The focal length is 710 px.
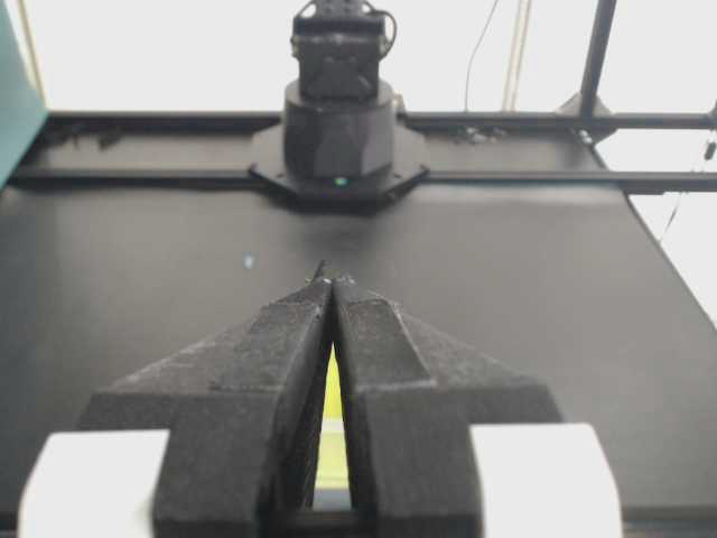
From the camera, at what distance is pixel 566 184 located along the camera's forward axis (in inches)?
27.08
